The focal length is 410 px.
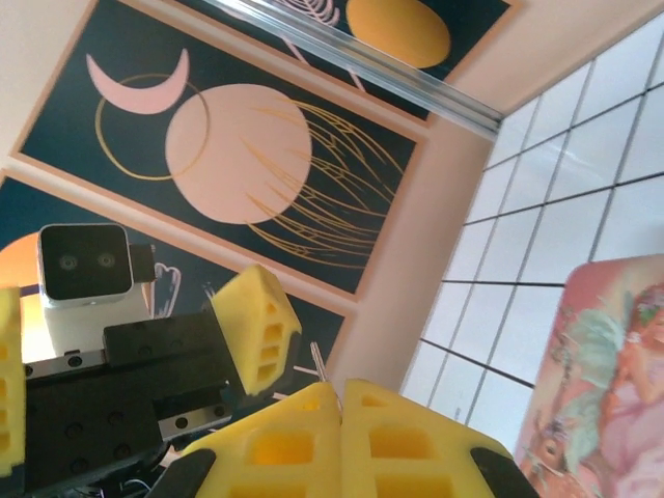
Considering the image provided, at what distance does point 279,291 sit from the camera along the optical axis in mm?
184

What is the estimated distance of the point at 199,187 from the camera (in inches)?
27.74

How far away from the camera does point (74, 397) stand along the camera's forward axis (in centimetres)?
18.2

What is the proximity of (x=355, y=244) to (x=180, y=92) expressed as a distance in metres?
0.40

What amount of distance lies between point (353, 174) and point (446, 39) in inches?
10.27

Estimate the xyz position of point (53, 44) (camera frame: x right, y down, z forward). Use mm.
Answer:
(-467, -351, 681)

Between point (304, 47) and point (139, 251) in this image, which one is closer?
point (139, 251)

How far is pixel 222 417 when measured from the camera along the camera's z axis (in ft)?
0.70

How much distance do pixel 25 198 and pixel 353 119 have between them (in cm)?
56.8

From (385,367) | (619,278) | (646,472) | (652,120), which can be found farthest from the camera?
(385,367)

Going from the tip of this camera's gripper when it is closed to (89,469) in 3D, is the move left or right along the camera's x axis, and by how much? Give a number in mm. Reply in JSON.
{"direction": "left", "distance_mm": 102}

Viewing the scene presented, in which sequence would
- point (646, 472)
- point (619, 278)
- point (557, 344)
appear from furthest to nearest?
point (557, 344) > point (619, 278) > point (646, 472)

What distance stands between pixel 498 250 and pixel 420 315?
0.20 m

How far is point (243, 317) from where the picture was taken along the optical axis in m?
0.20

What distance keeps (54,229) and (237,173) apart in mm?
520

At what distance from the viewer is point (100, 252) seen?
0.733ft

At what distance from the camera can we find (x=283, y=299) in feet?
0.61

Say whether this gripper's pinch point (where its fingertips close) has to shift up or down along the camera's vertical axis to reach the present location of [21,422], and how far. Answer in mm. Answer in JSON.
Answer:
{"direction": "down", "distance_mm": 22}

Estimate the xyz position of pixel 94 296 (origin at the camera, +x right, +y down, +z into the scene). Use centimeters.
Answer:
(-12.5, 2.3, 21.5)

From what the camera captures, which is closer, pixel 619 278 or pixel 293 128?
pixel 619 278

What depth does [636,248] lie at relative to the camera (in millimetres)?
326

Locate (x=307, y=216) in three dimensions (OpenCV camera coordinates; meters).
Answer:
(-0.043, -0.066, 0.729)

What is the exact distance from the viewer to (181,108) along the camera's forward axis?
706 millimetres

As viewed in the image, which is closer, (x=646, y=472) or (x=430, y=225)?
(x=646, y=472)

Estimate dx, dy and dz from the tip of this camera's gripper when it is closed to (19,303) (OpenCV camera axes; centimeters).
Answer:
(-9.8, -1.9, 3.1)

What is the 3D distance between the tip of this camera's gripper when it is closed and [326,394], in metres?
0.01

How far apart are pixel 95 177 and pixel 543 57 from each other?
0.72 metres
